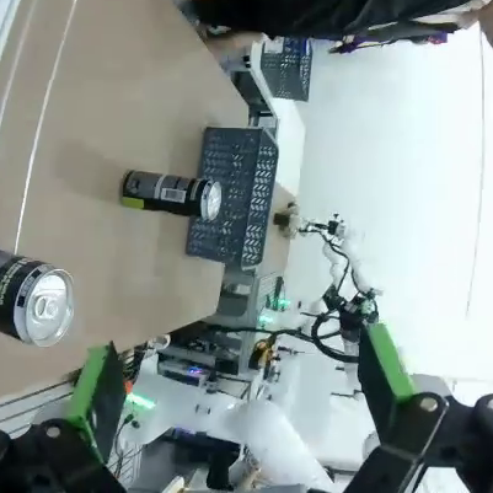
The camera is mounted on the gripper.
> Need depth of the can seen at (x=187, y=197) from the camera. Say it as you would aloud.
Sixty-one centimetres
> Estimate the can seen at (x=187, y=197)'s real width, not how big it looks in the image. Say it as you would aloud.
Five centimetres
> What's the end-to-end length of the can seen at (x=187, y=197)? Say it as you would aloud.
Fifteen centimetres
